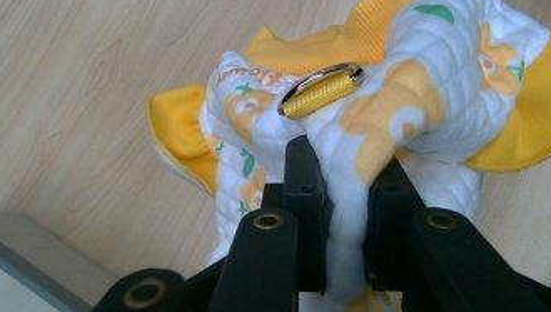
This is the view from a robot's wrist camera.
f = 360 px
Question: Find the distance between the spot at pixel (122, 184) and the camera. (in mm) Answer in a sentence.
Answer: Along the camera's viewing axis, the spot at pixel (122, 184) is 315 millimeters out.

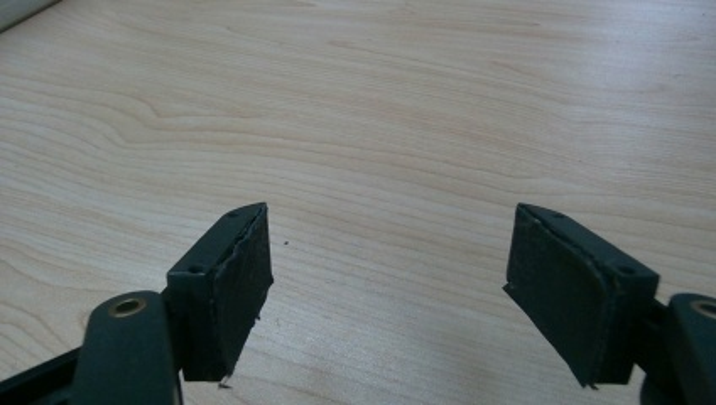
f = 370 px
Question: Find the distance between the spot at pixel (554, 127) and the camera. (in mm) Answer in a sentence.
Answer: Along the camera's viewing axis, the spot at pixel (554, 127) is 196 millimeters out.

